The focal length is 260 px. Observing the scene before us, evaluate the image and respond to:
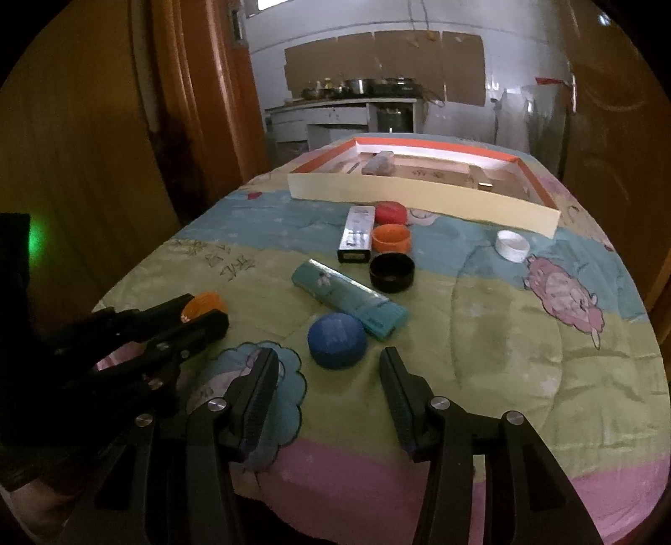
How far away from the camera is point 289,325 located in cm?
15.3

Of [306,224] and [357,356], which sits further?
[306,224]

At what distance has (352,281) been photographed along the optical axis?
15.7cm

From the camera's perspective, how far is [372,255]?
19.1 cm

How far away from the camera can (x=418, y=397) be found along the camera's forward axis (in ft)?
0.264

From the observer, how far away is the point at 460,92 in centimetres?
141.9

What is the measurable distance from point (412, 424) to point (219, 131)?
41.4 cm

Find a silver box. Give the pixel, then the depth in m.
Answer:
[356,237], 0.199 m

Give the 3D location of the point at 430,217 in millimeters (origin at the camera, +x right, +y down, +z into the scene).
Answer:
(93, -65, 223)

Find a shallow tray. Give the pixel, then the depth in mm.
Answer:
[419,194], 228 mm

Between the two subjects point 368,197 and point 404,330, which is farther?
point 368,197

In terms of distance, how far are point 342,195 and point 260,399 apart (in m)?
0.233

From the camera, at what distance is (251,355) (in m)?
0.140

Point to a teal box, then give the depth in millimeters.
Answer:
(347,300), 149 millimeters

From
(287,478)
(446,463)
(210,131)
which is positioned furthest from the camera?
(210,131)

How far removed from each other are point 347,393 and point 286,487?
0.053 metres

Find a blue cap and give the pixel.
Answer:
[338, 341]

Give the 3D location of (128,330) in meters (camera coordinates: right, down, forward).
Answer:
(-0.129, 0.028, 0.126)

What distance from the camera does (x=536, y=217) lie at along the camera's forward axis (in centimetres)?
17.9

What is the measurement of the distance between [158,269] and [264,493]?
228 mm

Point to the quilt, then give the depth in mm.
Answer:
(482, 336), 126 mm

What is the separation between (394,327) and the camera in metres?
0.135
